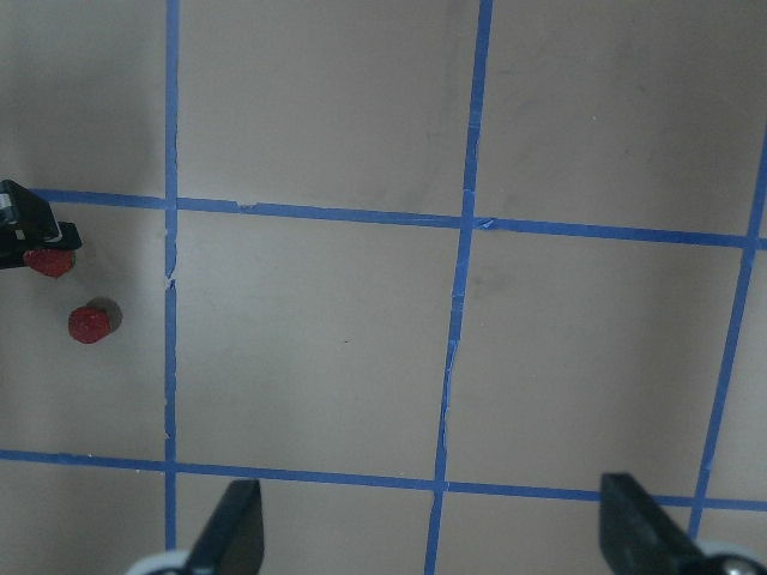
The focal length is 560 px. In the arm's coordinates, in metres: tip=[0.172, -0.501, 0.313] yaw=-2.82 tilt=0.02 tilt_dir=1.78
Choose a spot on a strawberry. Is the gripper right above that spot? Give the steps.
Strawberry: at (52, 262)
Going straight down, the gripper lands at: (404, 309)
Error right in the picture ≈ -0.272 m
Error up in the picture ≈ 0.050 m
Picture right, in the arm's axes = (cos(yaw), sin(yaw)) = (cos(-2.82), sin(-2.82)) = (-0.949, -0.316)
Picture up, in the arm's axes = (-sin(yaw), cos(yaw)) = (0.316, -0.949)
Move = error right * picture right + error up * picture up = -0.272 * (-0.949, -0.316) + 0.050 * (0.316, -0.949) = (0.274, 0.039) m
Target = tip + move = (0.172, -0.501) + (0.274, 0.039) = (0.446, -0.462) m
Length of the move = sqrt(0.274^2 + 0.039^2) = 0.277 m
Lined up (within 0.02 m)? 0.277 >= 0.02, so no
